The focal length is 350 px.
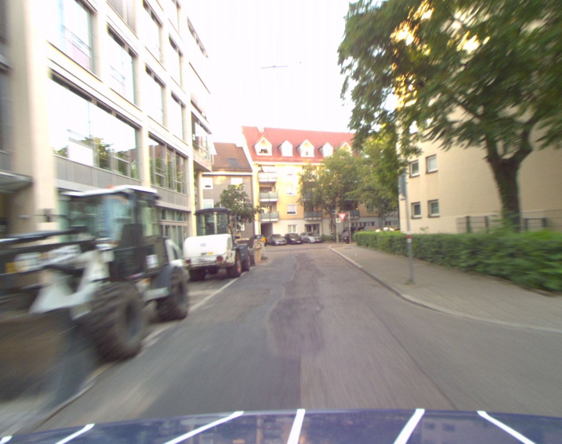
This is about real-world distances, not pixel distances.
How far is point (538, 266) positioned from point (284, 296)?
589cm

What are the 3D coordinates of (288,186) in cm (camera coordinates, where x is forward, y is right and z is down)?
(5226, 127, -530)

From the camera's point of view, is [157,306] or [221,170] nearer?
[157,306]

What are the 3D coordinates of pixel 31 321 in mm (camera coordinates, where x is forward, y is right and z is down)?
(5023, -3420, 1369)

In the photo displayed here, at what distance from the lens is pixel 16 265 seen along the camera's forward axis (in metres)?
4.62

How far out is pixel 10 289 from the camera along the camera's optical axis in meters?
3.76

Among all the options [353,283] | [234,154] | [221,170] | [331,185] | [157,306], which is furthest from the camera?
[234,154]

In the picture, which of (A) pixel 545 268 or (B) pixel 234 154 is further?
(B) pixel 234 154

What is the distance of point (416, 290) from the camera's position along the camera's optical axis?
28.9ft

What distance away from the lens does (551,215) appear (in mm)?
14629

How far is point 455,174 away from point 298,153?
35788 mm

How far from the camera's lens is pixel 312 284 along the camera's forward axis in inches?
433

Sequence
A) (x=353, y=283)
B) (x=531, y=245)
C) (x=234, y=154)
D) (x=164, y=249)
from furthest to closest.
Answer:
1. (x=234, y=154)
2. (x=353, y=283)
3. (x=531, y=245)
4. (x=164, y=249)

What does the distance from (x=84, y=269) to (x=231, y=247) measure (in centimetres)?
786

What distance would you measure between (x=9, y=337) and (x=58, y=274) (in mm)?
1261

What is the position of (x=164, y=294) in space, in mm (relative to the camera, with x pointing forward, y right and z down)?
(6221, -2017, 1267)

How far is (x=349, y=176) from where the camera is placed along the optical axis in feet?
146

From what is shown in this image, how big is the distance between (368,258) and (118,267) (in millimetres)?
14182

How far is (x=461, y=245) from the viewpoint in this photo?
34.1ft

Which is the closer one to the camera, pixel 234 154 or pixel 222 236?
pixel 222 236

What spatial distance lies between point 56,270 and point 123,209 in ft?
5.54

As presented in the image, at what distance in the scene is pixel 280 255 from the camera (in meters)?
24.3

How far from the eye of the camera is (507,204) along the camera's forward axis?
12.6 meters
